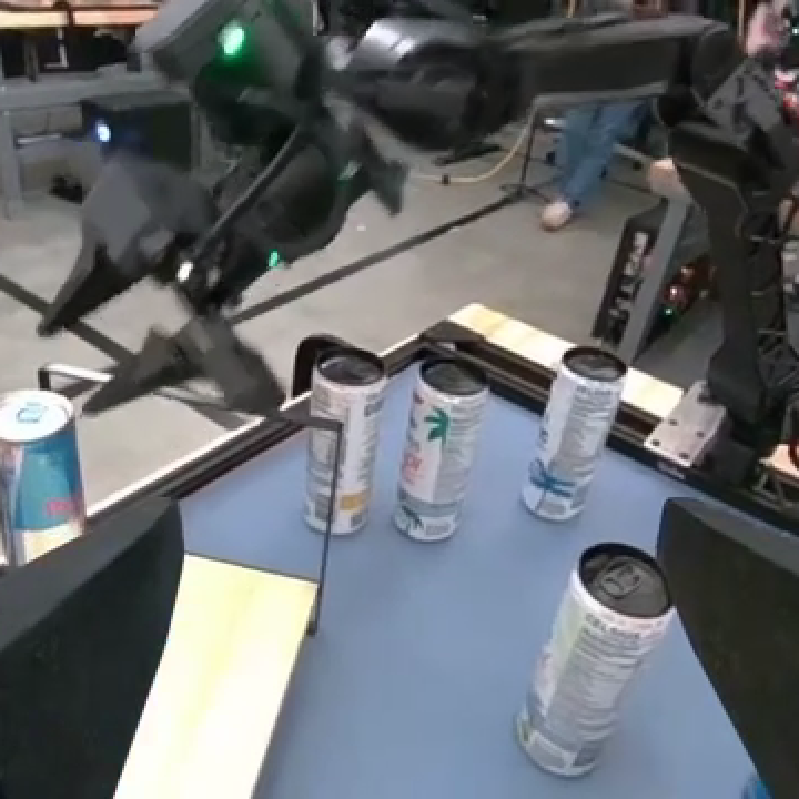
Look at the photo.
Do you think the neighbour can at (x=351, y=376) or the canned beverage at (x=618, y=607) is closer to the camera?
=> Should be the canned beverage.
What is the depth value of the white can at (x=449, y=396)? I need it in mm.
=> Close to 535 mm.
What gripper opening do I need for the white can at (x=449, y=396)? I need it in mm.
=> The white can at (x=449, y=396): about 54 mm.
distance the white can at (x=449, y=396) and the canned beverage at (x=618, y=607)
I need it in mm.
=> They're about 205 mm apart.
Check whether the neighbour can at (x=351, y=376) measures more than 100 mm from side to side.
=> no
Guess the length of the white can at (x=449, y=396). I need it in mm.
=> 154 mm end to end.
